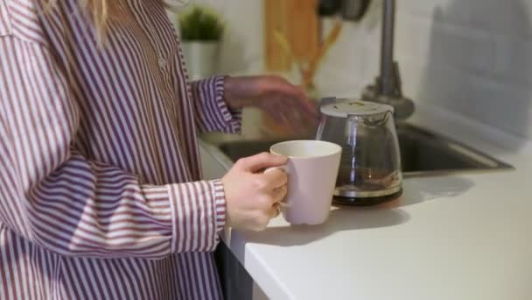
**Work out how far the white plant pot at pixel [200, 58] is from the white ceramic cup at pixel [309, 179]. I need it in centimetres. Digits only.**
102

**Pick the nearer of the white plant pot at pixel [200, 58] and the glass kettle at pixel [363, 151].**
glass kettle

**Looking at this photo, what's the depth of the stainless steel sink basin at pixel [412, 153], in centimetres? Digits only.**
185

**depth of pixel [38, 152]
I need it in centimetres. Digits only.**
124

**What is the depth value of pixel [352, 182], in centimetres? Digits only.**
145

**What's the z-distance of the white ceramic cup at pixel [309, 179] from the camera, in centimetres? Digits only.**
135

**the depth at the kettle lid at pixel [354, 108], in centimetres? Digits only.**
146

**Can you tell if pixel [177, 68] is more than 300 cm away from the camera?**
no

